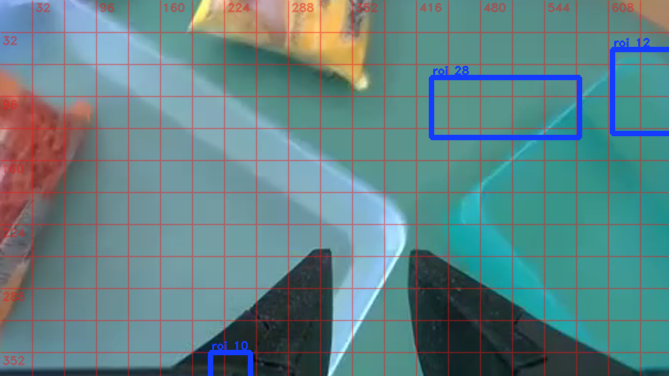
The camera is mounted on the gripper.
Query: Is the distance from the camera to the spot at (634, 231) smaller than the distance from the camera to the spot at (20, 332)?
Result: nope
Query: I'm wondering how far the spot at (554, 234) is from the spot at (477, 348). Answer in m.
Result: 0.308
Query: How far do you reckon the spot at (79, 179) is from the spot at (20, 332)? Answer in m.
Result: 0.090
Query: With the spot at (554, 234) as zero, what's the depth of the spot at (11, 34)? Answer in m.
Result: -0.083
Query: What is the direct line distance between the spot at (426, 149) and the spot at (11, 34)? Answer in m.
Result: 0.265
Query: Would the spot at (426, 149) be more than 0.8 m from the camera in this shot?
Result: nope
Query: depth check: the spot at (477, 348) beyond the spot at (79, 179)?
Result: nope
